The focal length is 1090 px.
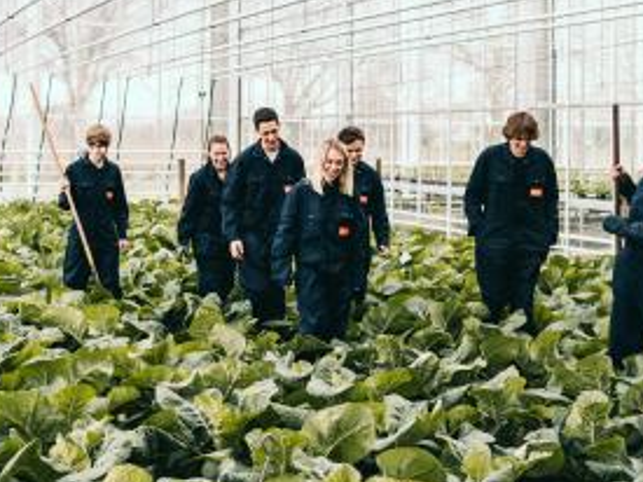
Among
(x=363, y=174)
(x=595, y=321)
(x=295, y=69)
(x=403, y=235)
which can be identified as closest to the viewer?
(x=595, y=321)

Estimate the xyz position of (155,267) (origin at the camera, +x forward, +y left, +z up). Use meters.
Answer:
(9.79, 1.49, -0.23)

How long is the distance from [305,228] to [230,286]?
1862 millimetres

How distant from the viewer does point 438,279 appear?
8.89 m

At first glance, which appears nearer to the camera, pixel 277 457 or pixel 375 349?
pixel 277 457

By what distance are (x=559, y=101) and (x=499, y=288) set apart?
5390mm

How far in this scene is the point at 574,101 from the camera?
1198 centimetres

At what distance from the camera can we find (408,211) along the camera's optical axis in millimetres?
15877

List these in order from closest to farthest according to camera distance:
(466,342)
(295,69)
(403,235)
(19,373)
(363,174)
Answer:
(19,373)
(466,342)
(363,174)
(403,235)
(295,69)

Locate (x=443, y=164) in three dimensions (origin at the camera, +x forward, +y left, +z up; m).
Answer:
(14.97, -1.68, 1.06)

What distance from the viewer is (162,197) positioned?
20882mm

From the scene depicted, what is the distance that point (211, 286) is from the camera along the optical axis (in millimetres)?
8539

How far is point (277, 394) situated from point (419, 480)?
4.17 feet

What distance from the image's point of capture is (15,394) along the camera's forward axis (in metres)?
4.70

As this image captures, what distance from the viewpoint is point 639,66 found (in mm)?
10852

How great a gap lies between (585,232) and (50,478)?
27.0 feet

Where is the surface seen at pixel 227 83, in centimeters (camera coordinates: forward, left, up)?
(2334, 203, 343)

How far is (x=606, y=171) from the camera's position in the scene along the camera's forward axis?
11714 millimetres

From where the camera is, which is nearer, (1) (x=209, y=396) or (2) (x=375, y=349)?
(1) (x=209, y=396)

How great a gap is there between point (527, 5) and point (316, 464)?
10.1m

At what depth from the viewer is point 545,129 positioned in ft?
40.6

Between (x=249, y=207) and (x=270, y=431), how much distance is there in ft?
11.6

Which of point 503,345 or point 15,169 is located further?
point 15,169
